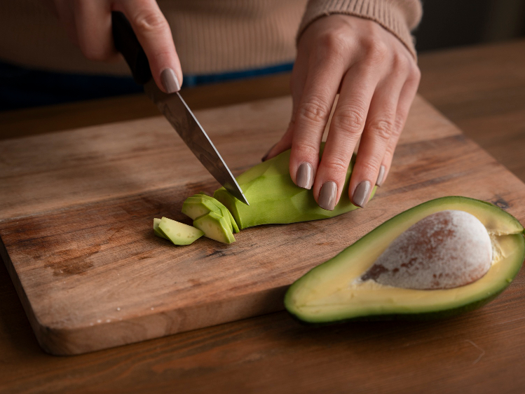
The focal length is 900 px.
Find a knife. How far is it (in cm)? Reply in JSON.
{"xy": [172, 106], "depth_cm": 53.2}
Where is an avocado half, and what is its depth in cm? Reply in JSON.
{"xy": [390, 301], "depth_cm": 43.6}
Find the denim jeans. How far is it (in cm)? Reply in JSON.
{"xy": [38, 85], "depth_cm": 69.1}
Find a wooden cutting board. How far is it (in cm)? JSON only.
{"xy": [148, 177], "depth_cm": 55.0}
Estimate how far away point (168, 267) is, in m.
0.475
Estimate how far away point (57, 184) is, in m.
0.544
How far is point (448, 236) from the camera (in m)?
0.441
